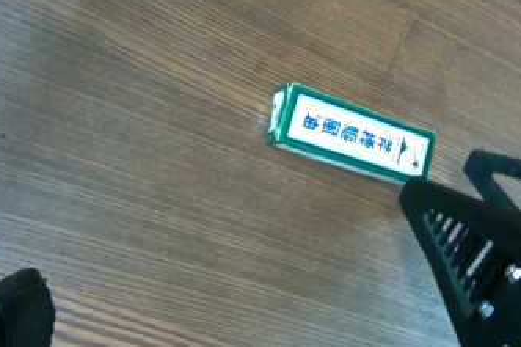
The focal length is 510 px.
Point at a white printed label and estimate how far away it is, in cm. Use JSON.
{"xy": [328, 127], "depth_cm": 27.2}
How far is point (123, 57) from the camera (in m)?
0.265
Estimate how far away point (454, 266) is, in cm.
21.5
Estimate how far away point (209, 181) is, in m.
0.278
